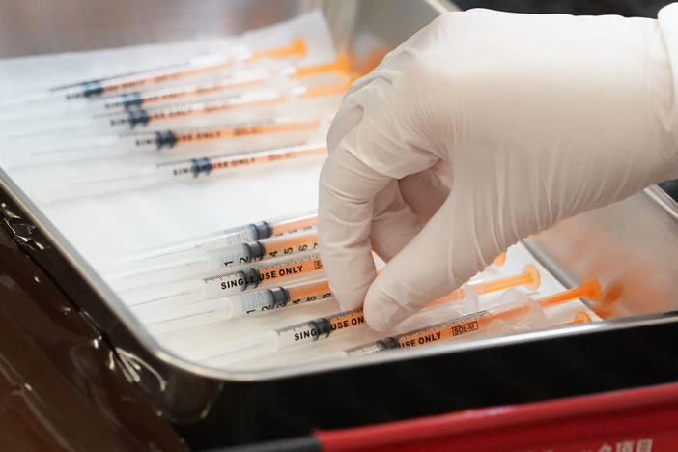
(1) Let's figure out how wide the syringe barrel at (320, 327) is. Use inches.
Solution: 0.3 in
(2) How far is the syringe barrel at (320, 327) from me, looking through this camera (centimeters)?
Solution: 48.8 cm
